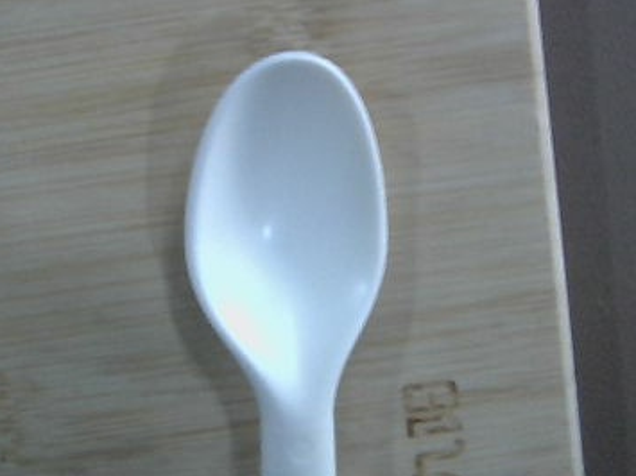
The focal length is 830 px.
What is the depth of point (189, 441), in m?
0.188
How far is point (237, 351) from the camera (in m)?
0.149
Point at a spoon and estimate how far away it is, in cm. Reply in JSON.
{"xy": [285, 219], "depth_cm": 15.7}
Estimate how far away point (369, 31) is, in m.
0.179
